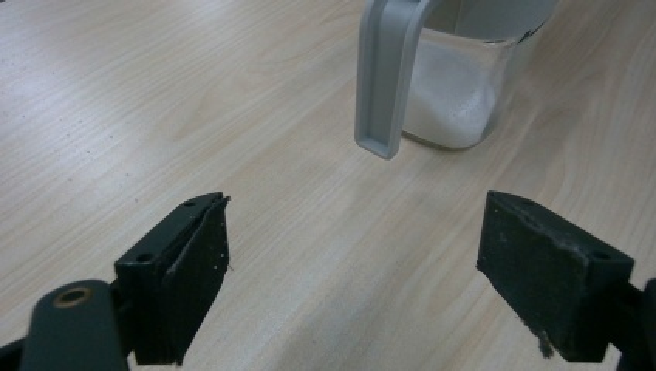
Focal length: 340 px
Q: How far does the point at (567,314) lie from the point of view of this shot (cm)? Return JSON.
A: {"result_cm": 6.5}
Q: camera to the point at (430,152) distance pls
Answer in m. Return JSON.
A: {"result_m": 0.190}
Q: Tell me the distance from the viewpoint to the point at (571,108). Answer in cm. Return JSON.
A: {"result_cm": 20.2}
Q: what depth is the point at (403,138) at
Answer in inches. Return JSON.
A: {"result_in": 7.8}
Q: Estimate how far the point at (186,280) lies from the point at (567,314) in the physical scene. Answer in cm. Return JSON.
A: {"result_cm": 7.9}
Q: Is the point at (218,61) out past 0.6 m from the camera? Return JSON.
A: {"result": false}
